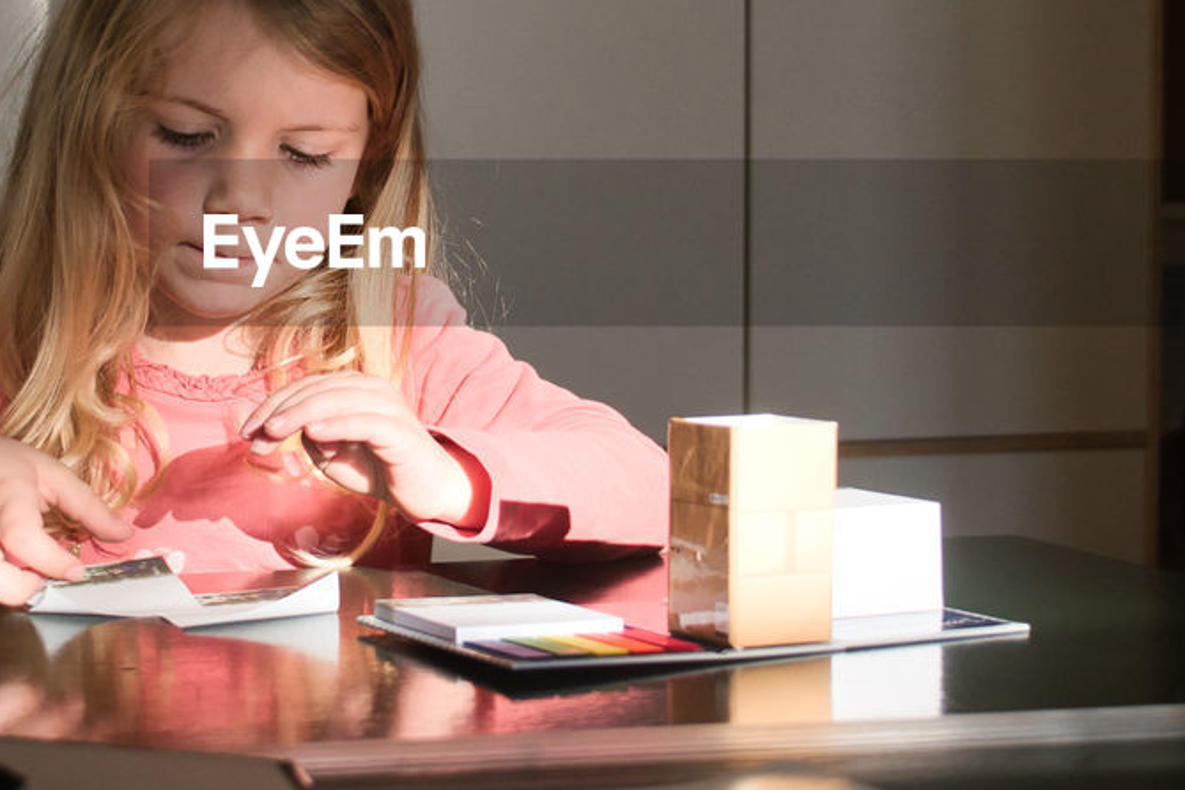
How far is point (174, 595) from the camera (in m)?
0.958
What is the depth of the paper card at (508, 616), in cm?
87.1
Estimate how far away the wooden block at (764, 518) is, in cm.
83.0
